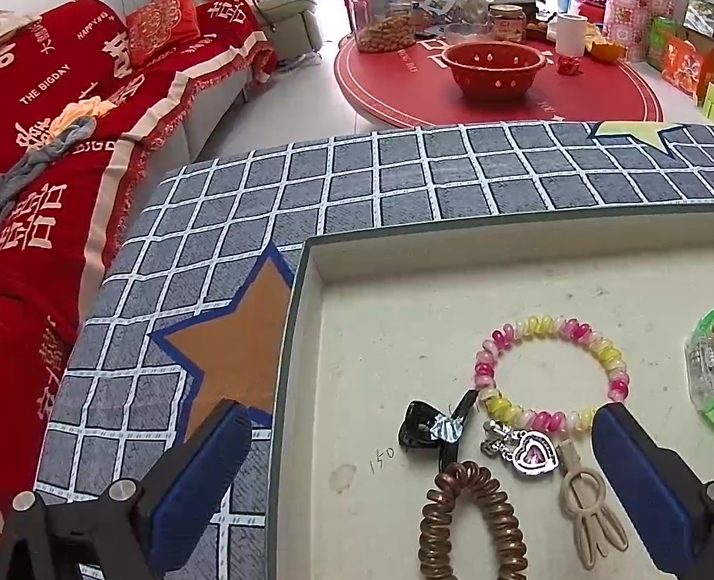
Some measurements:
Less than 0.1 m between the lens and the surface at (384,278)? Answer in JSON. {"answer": false}
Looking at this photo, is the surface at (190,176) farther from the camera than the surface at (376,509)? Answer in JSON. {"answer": true}
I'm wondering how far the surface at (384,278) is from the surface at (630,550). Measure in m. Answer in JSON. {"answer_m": 0.186}
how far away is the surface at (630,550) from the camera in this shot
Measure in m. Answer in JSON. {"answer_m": 0.110}
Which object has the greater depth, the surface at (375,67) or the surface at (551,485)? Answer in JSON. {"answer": "surface at (375,67)"}
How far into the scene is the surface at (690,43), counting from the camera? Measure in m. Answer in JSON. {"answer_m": 1.275}
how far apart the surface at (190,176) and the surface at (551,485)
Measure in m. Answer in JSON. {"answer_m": 0.386}
